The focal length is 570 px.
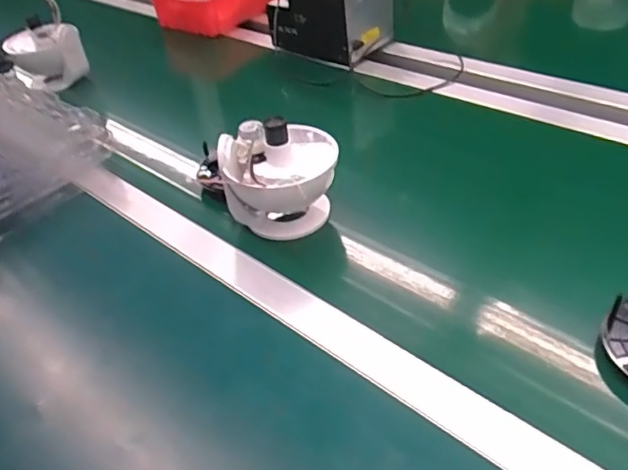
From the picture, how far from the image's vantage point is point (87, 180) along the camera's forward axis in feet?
2.430

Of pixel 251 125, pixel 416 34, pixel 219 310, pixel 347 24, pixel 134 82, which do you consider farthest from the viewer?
pixel 416 34

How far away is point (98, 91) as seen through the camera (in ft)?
3.767

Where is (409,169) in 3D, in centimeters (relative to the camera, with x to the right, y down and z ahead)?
(17.9, -12.3, 107.4)

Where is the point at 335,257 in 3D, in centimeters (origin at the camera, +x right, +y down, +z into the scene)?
(2.6, 2.6, 67.9)

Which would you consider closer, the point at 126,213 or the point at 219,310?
the point at 219,310

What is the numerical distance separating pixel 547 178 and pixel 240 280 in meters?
0.670

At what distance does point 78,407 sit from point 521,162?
86.7cm

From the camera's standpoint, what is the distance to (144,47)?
1.271 metres

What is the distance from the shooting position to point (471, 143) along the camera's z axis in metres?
1.052

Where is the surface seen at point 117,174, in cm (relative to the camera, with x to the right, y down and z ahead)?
(-26.2, -8.1, 76.4)

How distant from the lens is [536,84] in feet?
2.740

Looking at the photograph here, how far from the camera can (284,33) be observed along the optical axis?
100.5cm

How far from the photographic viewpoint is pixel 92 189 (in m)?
0.749

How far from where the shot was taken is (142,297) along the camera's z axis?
0.526 m

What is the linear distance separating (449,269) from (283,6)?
0.568 metres

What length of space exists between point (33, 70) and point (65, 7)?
0.459 feet

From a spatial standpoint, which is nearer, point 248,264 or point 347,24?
point 248,264

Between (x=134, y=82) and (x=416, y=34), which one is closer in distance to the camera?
(x=134, y=82)

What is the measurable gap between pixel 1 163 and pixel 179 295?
342mm

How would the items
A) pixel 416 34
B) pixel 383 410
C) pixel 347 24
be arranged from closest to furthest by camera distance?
pixel 383 410 → pixel 347 24 → pixel 416 34

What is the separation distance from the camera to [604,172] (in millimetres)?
1021

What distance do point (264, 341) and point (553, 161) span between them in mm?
752
